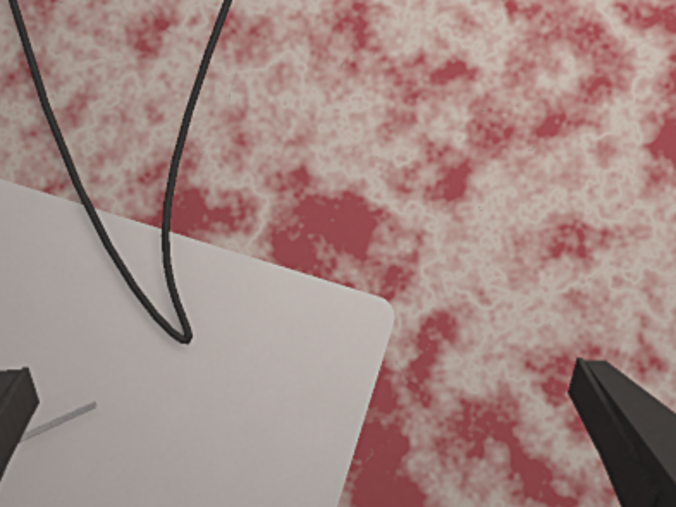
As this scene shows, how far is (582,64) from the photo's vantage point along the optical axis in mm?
366

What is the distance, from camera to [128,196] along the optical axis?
1.196 ft

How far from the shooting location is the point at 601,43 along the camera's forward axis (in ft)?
1.203

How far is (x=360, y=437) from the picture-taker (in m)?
0.356

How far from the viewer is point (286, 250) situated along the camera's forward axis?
36.2 cm

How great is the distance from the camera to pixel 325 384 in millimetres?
358

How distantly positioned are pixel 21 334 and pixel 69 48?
170 mm

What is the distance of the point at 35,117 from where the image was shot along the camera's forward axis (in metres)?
0.367

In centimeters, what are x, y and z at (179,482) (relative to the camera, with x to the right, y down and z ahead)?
(-9.1, 13.2, 35.6)

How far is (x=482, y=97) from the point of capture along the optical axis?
366 mm

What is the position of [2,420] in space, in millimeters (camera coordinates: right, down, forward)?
(-56, 28, 103)

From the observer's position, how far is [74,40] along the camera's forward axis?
370 mm

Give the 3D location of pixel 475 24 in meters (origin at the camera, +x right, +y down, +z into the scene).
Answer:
(0.080, -0.132, 0.368)
